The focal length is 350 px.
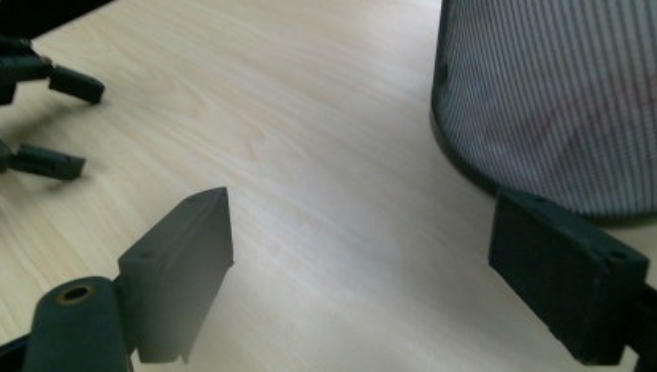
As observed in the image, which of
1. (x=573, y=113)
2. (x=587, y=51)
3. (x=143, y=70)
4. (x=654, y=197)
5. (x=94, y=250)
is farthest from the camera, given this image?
(x=143, y=70)

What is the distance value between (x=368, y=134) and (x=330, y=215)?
0.080 m

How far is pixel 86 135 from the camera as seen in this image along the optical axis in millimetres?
309

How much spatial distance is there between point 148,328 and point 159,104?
0.306 metres

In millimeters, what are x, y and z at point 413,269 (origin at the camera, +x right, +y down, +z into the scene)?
(51, 50, 209)

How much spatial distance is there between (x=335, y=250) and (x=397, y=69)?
193mm

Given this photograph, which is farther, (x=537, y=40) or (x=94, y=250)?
(x=94, y=250)

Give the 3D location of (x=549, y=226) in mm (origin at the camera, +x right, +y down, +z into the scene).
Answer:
(51, 9, 78)

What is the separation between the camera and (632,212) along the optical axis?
0.205 metres

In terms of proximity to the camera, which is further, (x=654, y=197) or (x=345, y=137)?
(x=345, y=137)

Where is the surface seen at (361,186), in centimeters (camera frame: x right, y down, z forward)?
(2.3, 0.1, 24.7)

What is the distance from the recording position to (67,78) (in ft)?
1.012

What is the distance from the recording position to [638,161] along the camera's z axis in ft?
0.584

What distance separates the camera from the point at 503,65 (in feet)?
0.606

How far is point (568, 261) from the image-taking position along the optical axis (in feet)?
0.240

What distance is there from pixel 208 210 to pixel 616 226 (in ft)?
0.810

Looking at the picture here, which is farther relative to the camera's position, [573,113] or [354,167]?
[354,167]

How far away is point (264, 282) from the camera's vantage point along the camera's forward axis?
0.212m

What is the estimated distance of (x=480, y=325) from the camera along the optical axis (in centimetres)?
18.7

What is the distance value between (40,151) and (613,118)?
35.8 centimetres

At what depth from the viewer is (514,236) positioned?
9.0 centimetres

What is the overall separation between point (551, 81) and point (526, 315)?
124 mm

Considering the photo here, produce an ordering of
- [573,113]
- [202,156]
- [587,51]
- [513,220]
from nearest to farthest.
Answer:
[513,220] → [587,51] → [573,113] → [202,156]
